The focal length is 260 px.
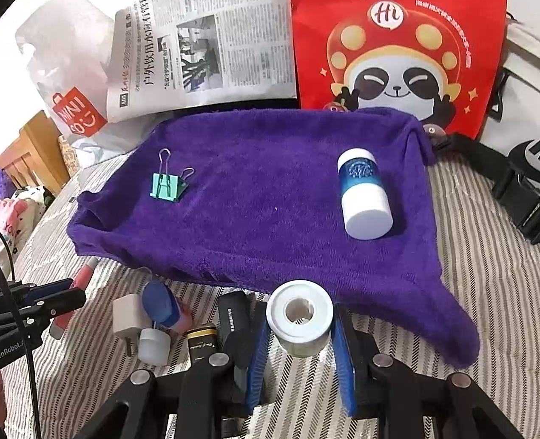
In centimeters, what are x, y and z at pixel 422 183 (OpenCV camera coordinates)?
(11.9, -3.1, 18.1)

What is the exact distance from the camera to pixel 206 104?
1.074 feet

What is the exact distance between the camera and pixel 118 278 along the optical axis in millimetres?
218

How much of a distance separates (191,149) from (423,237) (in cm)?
28.9

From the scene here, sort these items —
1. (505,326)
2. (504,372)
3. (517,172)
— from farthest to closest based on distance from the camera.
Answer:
(517,172)
(505,326)
(504,372)

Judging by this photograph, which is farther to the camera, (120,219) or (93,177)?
(93,177)

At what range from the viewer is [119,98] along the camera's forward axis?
29.6 cm

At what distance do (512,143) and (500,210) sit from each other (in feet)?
0.277

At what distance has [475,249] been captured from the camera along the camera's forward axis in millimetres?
169

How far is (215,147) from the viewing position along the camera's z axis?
0.321 m

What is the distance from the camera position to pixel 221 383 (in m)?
0.067

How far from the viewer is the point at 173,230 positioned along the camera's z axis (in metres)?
0.238

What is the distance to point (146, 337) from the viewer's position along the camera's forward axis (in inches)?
6.01

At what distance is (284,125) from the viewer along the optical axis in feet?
0.969

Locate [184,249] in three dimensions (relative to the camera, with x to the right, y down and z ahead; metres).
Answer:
(-0.059, 0.020, 0.174)

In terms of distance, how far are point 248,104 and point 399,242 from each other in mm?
254

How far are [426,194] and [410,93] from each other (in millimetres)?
139

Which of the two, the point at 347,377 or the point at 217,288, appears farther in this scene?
the point at 217,288

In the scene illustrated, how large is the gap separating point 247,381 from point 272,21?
32.1 centimetres

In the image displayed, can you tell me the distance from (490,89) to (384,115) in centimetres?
13.5

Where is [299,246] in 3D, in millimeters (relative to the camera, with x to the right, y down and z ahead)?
(23, 20, 199)

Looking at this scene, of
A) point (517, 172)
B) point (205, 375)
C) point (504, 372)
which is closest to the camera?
point (205, 375)

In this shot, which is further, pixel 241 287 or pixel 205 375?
pixel 241 287
